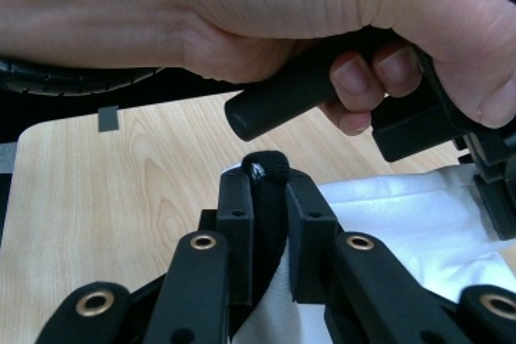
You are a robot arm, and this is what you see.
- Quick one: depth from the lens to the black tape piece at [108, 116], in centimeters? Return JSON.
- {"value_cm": 35.8}
